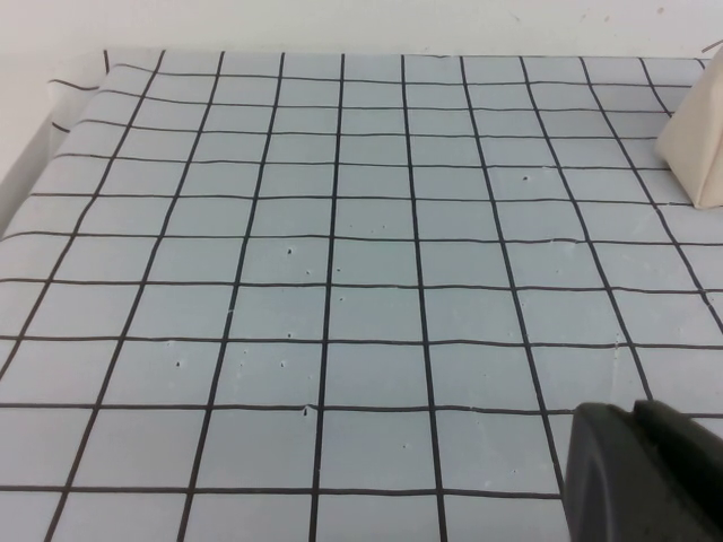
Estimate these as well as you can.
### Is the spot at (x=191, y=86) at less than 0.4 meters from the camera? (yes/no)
No

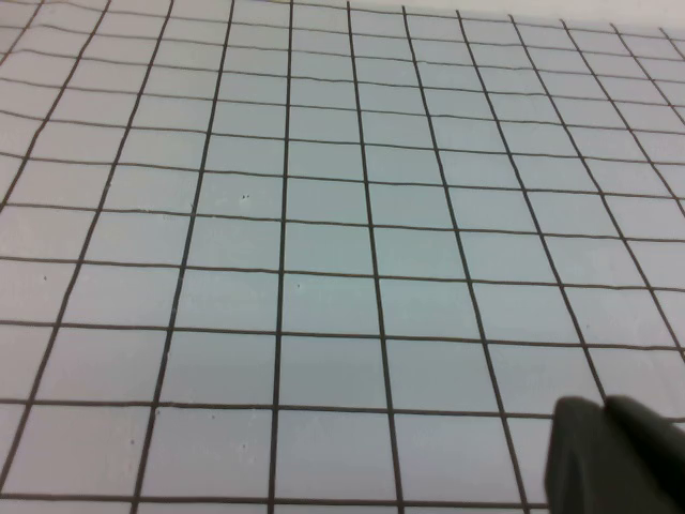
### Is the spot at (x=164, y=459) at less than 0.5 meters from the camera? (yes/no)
Yes

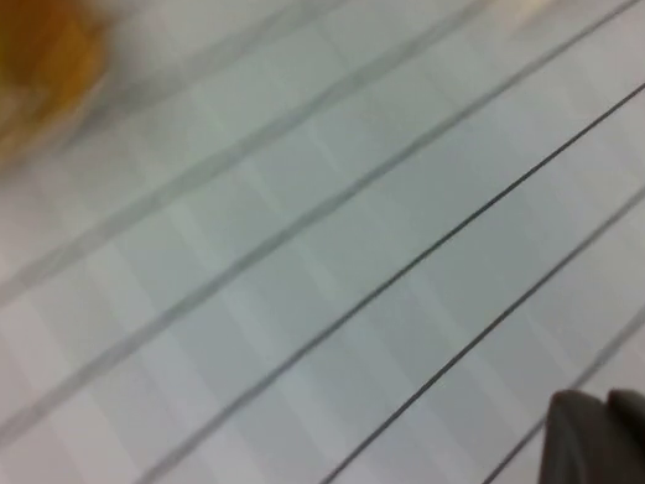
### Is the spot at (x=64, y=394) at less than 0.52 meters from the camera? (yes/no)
Yes

